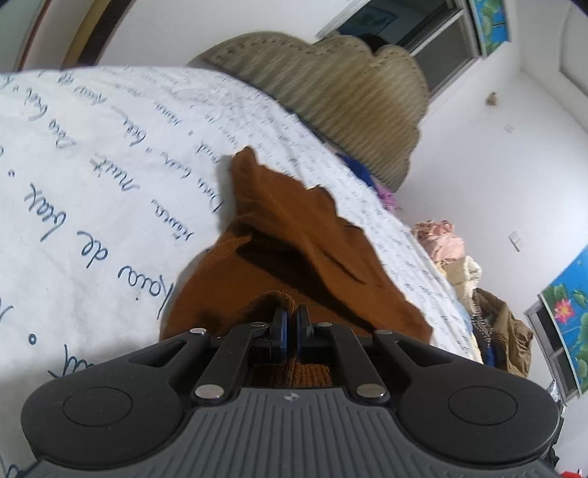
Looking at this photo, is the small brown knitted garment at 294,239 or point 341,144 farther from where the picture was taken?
Point 341,144 sits farther back.
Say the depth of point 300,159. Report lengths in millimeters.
I'd estimate 542 mm.
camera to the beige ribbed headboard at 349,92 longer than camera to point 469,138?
no
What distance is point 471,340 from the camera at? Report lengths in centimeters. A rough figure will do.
69 cm, roughly.
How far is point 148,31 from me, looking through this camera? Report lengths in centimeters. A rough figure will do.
72 cm or so.
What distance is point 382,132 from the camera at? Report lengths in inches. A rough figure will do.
Close to 69 in.
